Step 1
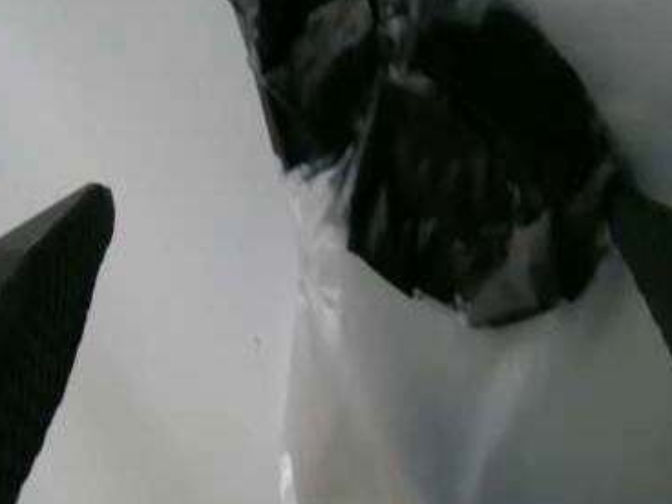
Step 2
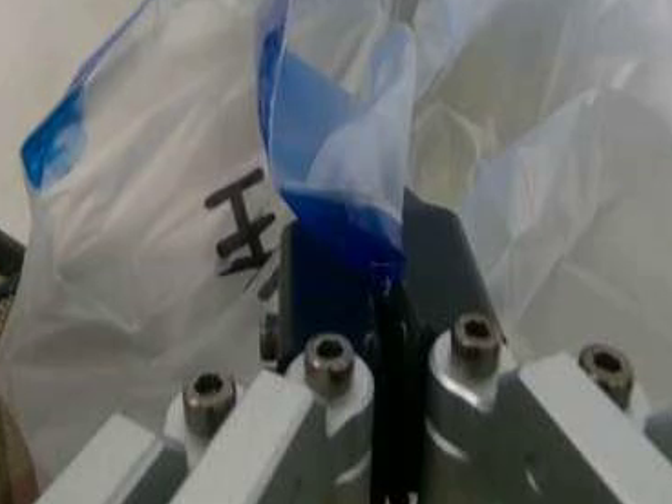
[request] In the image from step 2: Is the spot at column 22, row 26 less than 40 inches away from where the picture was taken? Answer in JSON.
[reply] {"result": true}
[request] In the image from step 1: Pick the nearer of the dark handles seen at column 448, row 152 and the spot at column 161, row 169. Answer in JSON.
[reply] {"result": "dark handles seen at column 448, row 152"}
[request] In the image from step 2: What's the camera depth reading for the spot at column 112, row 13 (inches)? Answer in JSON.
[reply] {"result_in": 22.3}
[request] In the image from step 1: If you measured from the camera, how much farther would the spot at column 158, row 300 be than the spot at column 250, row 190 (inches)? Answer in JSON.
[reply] {"result_in": 3.2}
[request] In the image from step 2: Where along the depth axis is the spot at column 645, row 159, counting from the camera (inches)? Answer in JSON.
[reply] {"result_in": 15.9}
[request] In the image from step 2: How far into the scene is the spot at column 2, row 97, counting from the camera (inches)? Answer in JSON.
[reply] {"result_in": 27.0}
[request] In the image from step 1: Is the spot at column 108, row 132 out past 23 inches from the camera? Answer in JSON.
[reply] {"result": false}
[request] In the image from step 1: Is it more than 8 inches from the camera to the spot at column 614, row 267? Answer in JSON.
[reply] {"result": false}
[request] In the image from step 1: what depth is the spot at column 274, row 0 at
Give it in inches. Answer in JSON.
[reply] {"result_in": 5.4}
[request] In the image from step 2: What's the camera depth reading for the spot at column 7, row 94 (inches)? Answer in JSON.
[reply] {"result_in": 26.8}
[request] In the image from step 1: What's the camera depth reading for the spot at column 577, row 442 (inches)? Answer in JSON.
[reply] {"result_in": 6.3}
